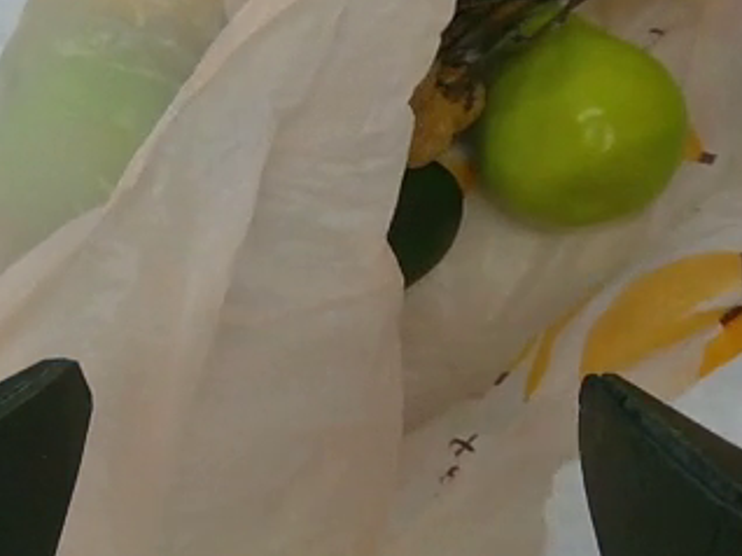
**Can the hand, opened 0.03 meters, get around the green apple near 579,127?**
No.

